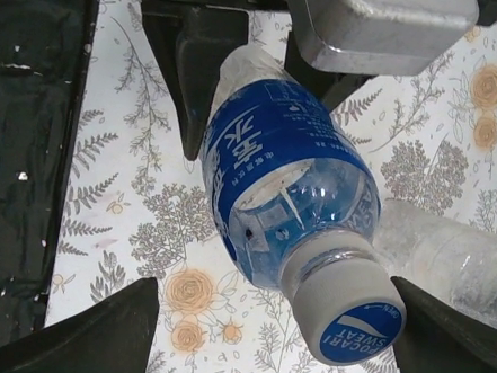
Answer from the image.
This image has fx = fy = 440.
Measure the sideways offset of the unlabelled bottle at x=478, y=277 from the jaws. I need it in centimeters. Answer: 11.9 centimetres right or so.
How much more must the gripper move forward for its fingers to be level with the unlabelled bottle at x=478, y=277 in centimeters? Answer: 6.3 centimetres or so.
